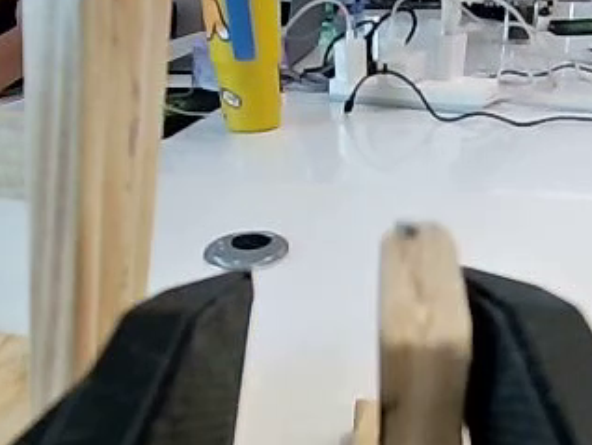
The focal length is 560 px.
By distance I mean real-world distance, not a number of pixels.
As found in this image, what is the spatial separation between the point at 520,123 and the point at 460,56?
171 mm

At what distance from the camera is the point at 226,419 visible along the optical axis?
0.08m

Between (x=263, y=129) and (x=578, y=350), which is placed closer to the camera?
(x=578, y=350)

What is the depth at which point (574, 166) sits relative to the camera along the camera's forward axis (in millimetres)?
498

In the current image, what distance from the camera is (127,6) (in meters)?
0.14

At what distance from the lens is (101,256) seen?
160mm

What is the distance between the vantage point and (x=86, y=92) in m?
0.14

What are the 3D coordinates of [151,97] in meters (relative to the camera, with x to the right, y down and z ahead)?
(-0.039, -0.033, 0.158)

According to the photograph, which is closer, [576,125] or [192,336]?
[192,336]

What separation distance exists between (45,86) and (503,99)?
0.69 metres

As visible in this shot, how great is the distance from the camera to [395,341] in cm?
7.5

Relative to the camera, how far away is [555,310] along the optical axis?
7.1 centimetres

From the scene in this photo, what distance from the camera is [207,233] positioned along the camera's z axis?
1.394ft

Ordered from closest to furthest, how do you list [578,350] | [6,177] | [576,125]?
[578,350]
[6,177]
[576,125]

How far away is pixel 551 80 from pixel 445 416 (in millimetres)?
860

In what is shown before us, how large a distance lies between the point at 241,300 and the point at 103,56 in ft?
0.26

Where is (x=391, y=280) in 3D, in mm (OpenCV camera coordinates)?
(15, 9, 84)

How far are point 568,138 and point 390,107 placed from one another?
0.25m

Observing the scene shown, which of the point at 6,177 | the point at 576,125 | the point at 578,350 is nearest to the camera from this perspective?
the point at 578,350

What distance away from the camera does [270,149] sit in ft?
1.98

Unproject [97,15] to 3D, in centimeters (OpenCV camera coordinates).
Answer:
(-4.5, -4.7, 13.7)

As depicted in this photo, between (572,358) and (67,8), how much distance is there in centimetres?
12.7
